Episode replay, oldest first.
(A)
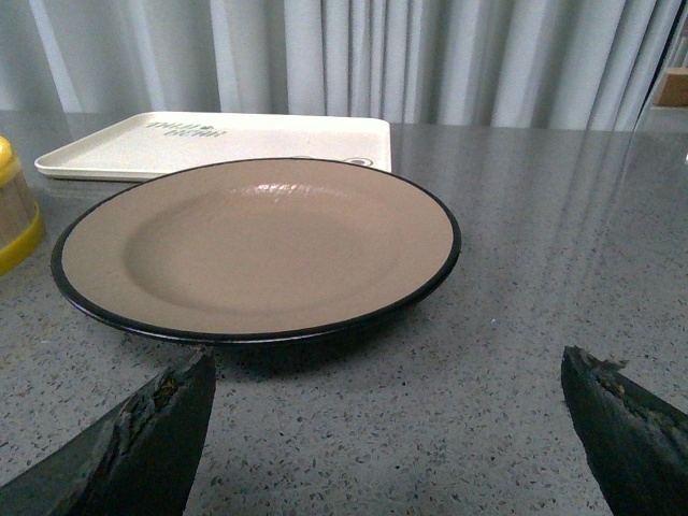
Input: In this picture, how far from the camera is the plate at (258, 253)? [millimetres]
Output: 284 millimeters
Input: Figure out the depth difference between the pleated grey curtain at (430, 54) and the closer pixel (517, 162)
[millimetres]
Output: 109 millimeters
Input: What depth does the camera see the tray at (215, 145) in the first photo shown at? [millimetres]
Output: 562 millimeters
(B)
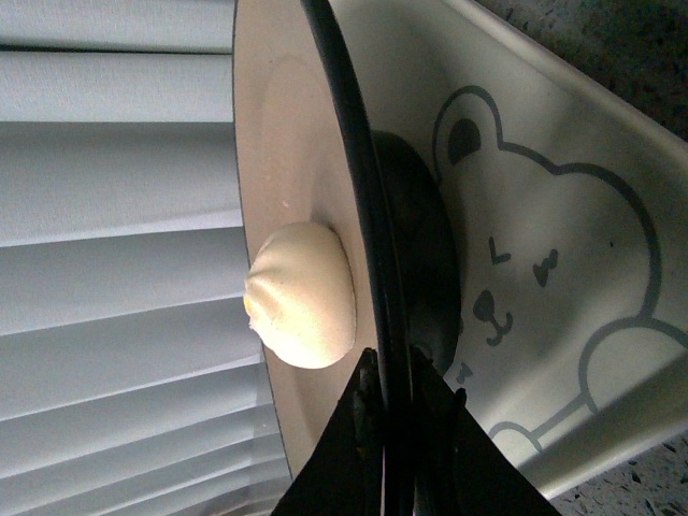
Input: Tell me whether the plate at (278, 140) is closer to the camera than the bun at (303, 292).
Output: no
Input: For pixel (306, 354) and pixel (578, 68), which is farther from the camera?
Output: pixel (306, 354)
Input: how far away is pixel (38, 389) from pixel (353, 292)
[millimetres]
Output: 505 millimeters
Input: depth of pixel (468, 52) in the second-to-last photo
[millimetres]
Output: 630 millimeters
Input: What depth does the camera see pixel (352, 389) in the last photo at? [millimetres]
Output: 80 millimeters
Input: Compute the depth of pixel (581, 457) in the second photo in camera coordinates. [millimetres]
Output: 103 millimeters
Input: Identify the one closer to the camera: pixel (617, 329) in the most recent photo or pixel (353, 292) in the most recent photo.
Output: pixel (617, 329) in the most recent photo
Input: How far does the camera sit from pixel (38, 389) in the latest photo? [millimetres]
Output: 491 millimeters
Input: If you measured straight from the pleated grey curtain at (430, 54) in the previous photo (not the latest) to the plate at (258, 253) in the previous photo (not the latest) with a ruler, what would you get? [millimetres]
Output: 507 millimeters
